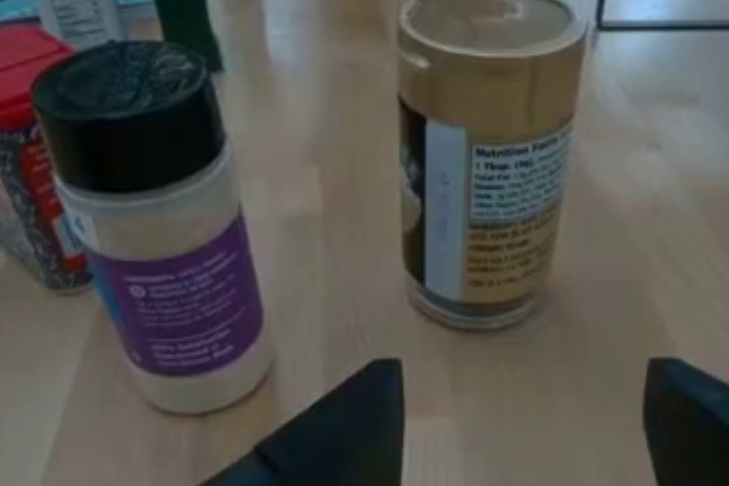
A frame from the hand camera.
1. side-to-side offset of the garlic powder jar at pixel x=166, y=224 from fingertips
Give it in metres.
left by 0.086
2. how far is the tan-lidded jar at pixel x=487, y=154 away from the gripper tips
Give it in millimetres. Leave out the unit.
126
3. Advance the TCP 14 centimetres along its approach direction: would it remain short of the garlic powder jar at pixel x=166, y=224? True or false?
false
